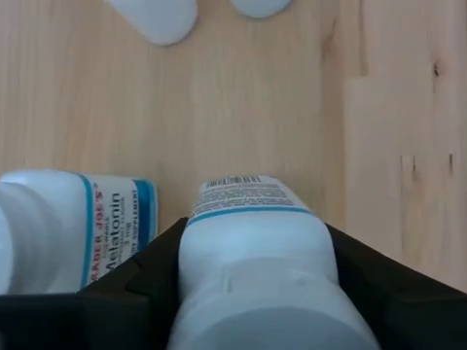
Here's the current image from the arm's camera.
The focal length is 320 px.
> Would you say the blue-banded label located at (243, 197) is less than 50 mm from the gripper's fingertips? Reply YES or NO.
YES.
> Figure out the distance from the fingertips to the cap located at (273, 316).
About 5.5 cm from the cap located at (273, 316).
